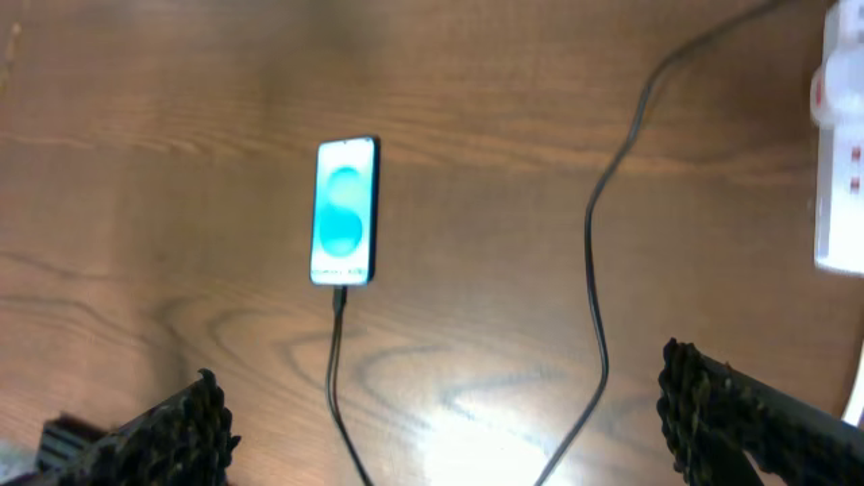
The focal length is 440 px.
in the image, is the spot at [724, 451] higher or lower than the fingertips lower
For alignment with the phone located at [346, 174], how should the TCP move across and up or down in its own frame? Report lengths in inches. left 3.6 inches, down 2.4 inches
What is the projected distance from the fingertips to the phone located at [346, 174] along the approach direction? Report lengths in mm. 392 millimetres
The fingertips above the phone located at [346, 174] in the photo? no
